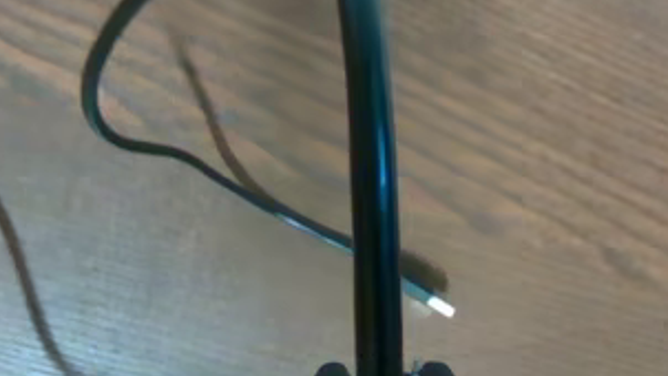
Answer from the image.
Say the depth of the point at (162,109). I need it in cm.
33.2 centimetres
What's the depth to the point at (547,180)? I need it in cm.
36.9 centimetres
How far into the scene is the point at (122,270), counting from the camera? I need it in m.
0.326 metres
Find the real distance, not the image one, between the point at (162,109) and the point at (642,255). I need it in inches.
10.2 inches
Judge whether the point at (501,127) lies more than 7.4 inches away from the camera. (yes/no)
Yes
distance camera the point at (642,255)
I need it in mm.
379 millimetres
